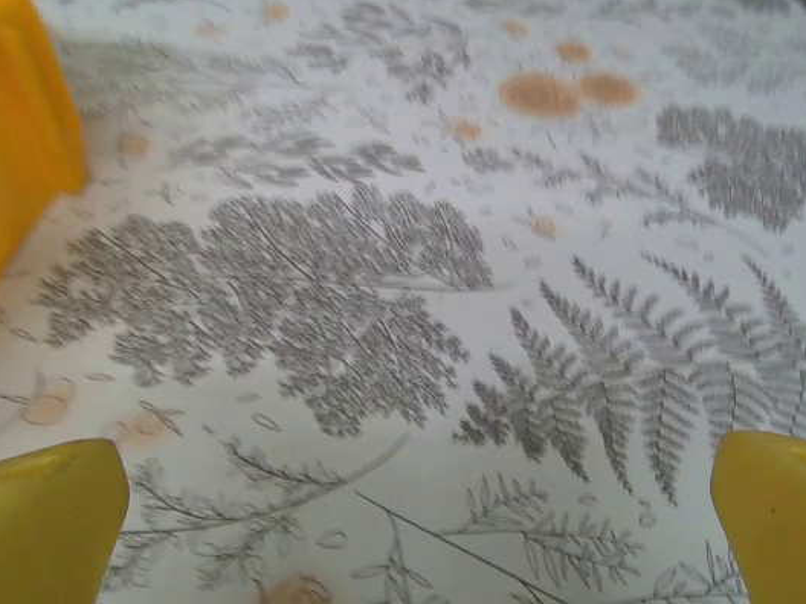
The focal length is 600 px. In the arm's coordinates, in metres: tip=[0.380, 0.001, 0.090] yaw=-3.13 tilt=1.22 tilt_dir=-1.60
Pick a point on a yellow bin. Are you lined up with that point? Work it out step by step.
Yellow bin: pixel (0, 124)
Where the gripper would land if lowered vertically: (393, 595)
Error right in the image: about -0.125 m
Error up in the image: about 0.113 m
Image right, in the arm's axes = (cos(yaw), sin(yaw)) = (cos(-3.13), sin(-3.13)) = (-1.000, -0.012)
Image up, in the arm's axes = (-sin(yaw), cos(yaw)) = (0.012, -1.000)
Move = error right * image right + error up * image up = -0.125 * (-1.000, -0.012) + 0.113 * (0.012, -1.000) = (0.126, -0.112) m
Goal = tip + move = (0.380, 0.001) + (0.126, -0.112) = (0.506, -0.111) m
Distance to move = sqrt(0.126^2 + (-0.112)^2) = 0.169 m
Lined up (within 0.02 m)? 0.169 >= 0.02, so no
